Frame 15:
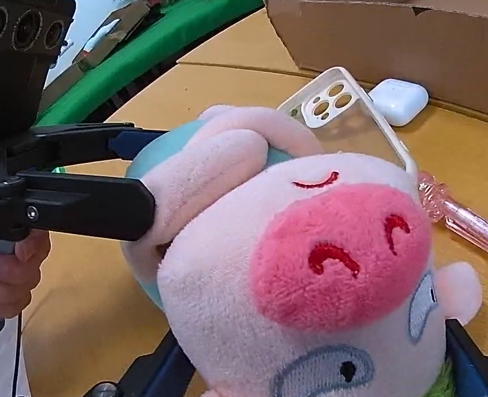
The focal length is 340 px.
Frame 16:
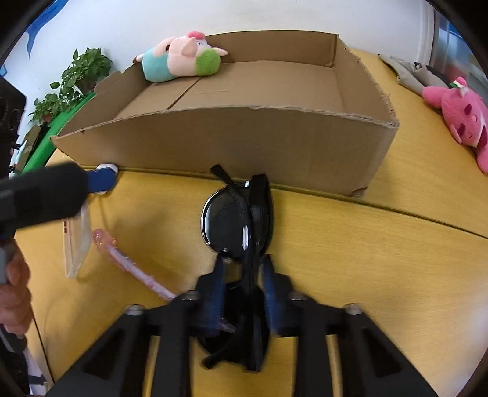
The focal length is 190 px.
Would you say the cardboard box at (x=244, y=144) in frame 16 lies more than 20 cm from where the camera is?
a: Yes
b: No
b

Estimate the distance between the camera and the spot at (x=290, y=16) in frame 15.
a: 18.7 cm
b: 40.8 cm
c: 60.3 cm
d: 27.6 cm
d

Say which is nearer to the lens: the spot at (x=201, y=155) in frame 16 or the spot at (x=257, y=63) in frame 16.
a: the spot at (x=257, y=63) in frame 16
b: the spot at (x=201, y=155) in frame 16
b

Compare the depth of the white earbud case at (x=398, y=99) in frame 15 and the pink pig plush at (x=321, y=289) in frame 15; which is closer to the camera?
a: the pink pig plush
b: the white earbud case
a

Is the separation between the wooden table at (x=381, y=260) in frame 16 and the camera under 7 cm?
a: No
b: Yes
a

